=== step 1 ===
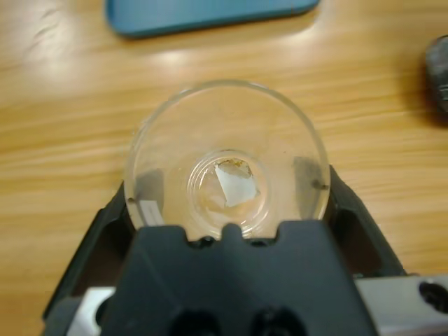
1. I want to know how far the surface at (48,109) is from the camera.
approximately 8.8 in
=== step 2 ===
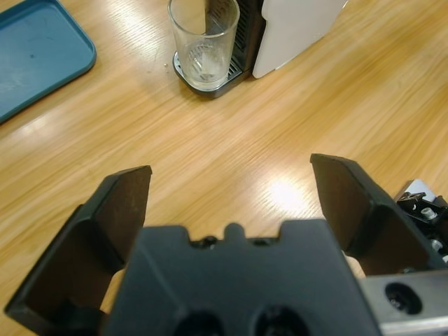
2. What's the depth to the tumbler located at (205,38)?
approximately 8.3 in
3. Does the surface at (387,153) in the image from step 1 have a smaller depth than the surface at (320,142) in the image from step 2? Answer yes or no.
yes
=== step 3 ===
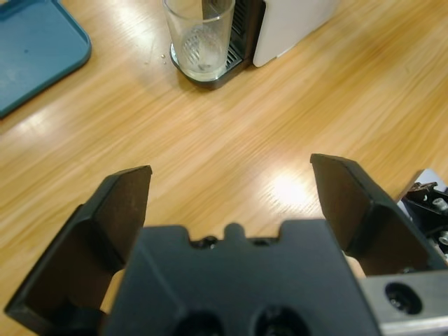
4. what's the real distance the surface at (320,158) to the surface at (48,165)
approximately 12.2 in
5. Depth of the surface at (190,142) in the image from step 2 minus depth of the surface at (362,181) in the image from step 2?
approximately 8.3 in
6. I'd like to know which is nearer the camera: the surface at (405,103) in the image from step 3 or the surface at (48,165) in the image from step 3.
the surface at (48,165) in the image from step 3
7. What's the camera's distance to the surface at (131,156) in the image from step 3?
approximately 10.6 in
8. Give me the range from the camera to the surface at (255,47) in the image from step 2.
approximately 10.4 in
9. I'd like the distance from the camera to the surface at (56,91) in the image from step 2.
approximately 11.2 in
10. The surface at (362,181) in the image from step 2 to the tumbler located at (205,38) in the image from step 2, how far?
approximately 8.2 in
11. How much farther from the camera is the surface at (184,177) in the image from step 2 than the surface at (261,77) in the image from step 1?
2.8 in
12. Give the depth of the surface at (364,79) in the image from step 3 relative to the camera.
approximately 13.1 in
